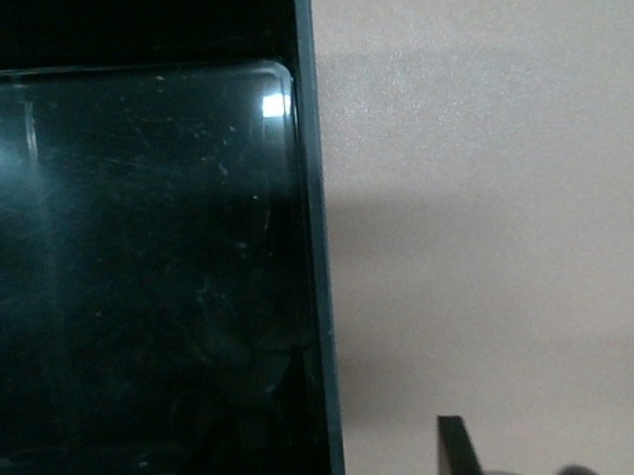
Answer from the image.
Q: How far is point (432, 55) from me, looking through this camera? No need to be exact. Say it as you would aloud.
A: Nine inches.
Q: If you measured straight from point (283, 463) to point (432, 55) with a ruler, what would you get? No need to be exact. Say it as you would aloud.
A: Eight inches.
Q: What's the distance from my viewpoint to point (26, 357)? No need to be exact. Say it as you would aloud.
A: Nine inches.
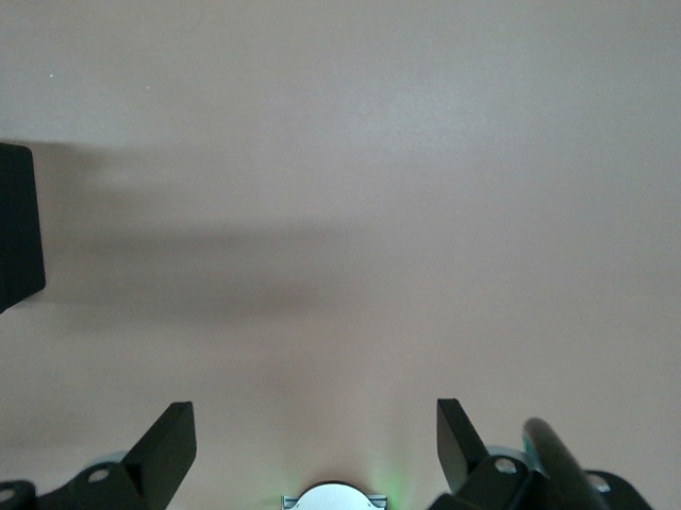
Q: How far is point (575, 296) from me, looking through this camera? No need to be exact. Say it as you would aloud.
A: Twenty-five inches.
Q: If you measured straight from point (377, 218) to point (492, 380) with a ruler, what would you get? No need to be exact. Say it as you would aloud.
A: Thirteen inches.
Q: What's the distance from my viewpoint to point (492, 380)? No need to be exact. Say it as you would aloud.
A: Twenty-six inches.
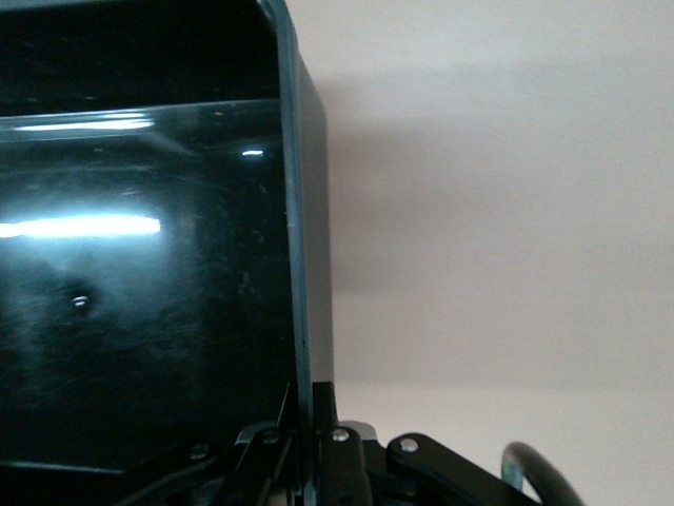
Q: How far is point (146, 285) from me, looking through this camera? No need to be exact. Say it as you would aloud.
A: Nine inches.
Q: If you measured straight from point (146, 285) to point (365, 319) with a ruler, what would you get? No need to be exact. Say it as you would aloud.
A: Seven inches.
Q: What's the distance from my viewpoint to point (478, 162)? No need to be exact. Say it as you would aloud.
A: Twelve inches.
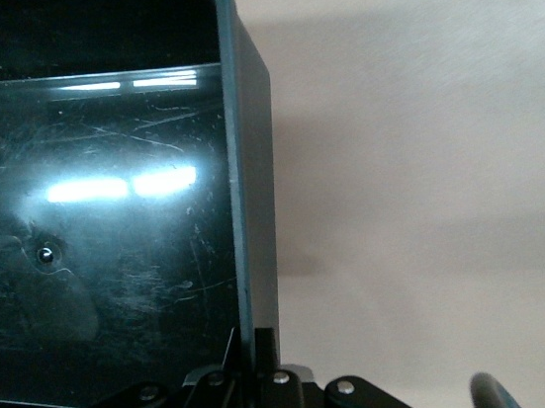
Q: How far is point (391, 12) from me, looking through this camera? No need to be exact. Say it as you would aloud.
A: Eight inches.
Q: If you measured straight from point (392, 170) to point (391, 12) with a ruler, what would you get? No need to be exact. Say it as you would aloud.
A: Three inches.
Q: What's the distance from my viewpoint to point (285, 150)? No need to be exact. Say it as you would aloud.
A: Nine inches.
